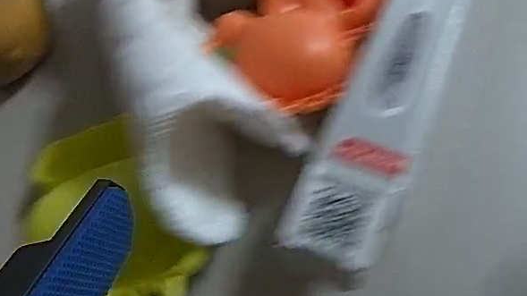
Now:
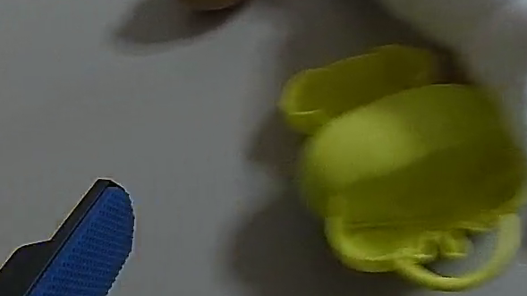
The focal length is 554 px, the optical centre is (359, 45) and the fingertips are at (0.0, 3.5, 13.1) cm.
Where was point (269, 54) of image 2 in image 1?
[43, 123]
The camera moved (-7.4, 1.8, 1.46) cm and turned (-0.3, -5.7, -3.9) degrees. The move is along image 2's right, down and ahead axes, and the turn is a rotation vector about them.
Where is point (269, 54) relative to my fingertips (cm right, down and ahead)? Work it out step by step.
Match in image 1: (43, 123)
Lens distortion: too large to triangulate
Depth by eye ≈ 18.4 cm
Right of the camera = (x - centre x) · depth / focal length = (269 - 359) · 18.4 / 554 = -3.0 cm
Down from the camera = (y - centre y) · depth / focal length = (54 - 45) · 18.4 / 554 = 0.3 cm
From the fingertips = (right, down, depth) - fingertips = (-3.0, 0.3, 18.4) - (0.0, 3.5, 13.1) = (-3.0, -3.2, 5.3) cm
Would closing now pinch that exact spot? no
